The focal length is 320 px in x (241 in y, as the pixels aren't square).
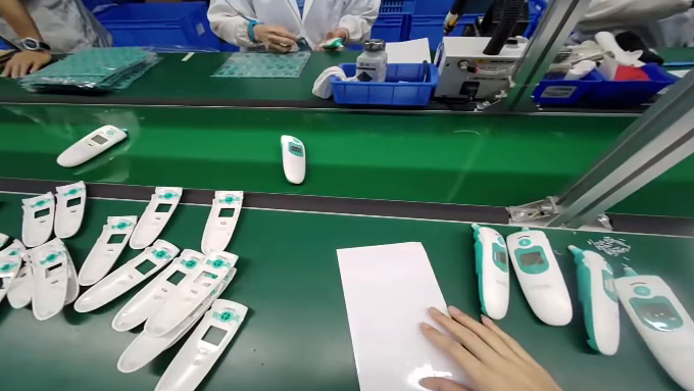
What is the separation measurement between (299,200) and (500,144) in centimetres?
55.8

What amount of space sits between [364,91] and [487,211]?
1.292 ft

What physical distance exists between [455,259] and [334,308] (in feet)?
0.554

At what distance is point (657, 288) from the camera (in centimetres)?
35.2

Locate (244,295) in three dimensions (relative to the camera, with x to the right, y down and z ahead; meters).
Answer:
(-0.126, 0.164, 0.376)

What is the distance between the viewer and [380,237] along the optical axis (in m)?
0.424

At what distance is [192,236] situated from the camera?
0.429 meters

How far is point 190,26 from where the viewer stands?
174.4 cm

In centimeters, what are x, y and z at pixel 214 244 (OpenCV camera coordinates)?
(-17.8, 8.9, 41.3)

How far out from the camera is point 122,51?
34.37 inches

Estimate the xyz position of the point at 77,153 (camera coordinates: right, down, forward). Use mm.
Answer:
(-506, -105, 569)

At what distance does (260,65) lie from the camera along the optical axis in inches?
34.50

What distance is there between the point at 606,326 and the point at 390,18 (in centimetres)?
174.3

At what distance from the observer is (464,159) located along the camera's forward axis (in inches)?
33.07

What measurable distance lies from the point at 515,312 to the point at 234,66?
95.9 centimetres

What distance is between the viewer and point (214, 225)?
0.442 metres

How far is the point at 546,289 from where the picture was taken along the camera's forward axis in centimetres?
35.9

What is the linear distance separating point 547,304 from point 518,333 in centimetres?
5.1
